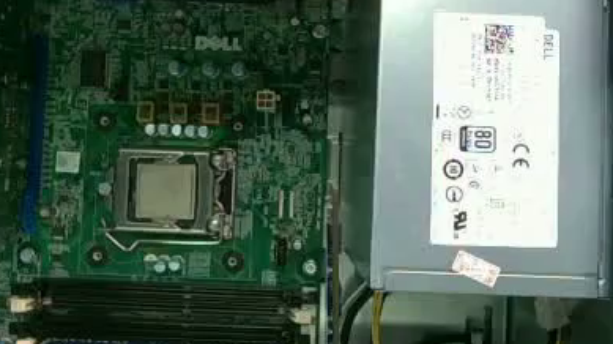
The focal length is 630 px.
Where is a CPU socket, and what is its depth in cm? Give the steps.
Pixel: (170, 193)
Endpoints: (114, 194), (234, 194)
Apparent size = 234 - 114 = 120 px
True size ≈ 6.6 cm
Distance = focal length · true size / apparent size = 630 · 6.6 / 120 = 34.6 cm
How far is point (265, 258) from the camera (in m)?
0.348
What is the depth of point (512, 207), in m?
0.208
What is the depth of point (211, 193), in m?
0.345
